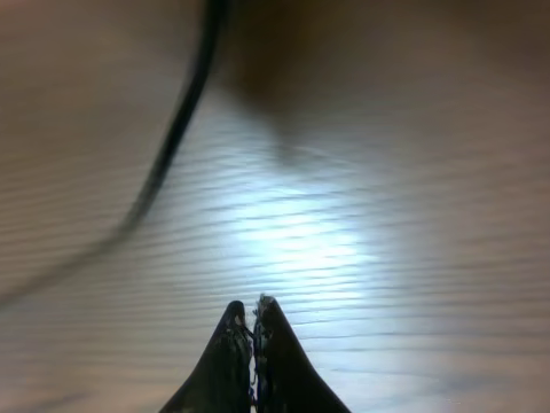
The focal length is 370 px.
[request] Which object has the greater depth, the spot at pixel (389, 138) or the spot at pixel (83, 259)?
[reply] spot at pixel (83, 259)
[request] Which object has the greater depth, the spot at pixel (173, 75) or the spot at pixel (142, 267)?
[reply] spot at pixel (142, 267)
[request] please estimate depth for the spot at pixel (461, 202)
Use cm. Round it.
[reply] 13
[request] How far is the spot at pixel (204, 103) to the spot at pixel (389, 138)? Use cm. Round it.
[reply] 6
[request] I'm wondering how far the spot at pixel (329, 99) is from the spot at pixel (83, 259). Use cm. Round it.
[reply] 12
